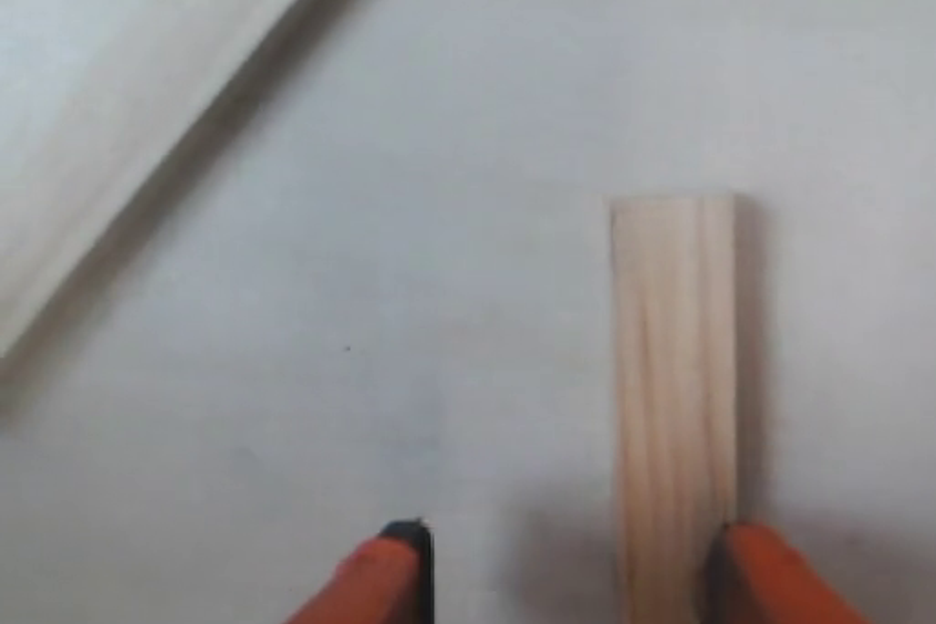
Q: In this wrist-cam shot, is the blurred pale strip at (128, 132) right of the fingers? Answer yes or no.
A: no
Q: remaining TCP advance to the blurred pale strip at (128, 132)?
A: The blurred pale strip at (128, 132): 0.034 m.
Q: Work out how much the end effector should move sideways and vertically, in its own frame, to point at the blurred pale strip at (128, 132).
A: Go 0.065 m left and 0.055 m up.
